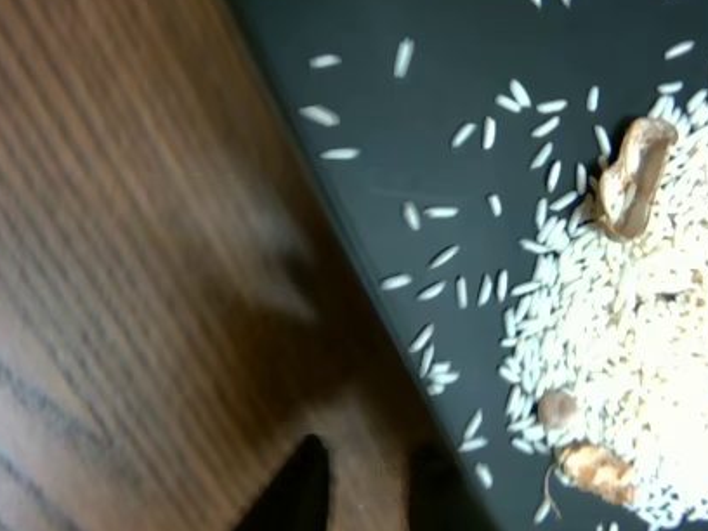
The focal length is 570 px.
Operator: Work out how far point (x=134, y=160) is from point (x=589, y=438). In mm, please. Roughly is fine. Return JSON.
Robot: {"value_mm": 126}
Operator: distance camera point (x=696, y=42)
In mm, please. Roughly is fine. Return JSON.
Robot: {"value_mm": 137}
Operator: I want to know how far point (x=589, y=438) is from the camera. In mm, please. Roughly is fine. Return JSON.
Robot: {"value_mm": 143}
Operator: camera to point (x=160, y=72) distance pls
In mm, please. Roughly is fine. Return JSON.
Robot: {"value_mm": 110}
Operator: Point (x=11, y=98) vs point (x=547, y=205): is the first one farther from the camera? Return JSON.
Robot: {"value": false}
Operator: Say the depth of point (x=165, y=438). In mm, please. Roughly is fine. Return JSON.
Robot: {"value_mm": 121}
Operator: Estimate the distance between the camera and point (x=134, y=160). In mm, please. Roughly is fine. Return JSON.
Robot: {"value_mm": 112}
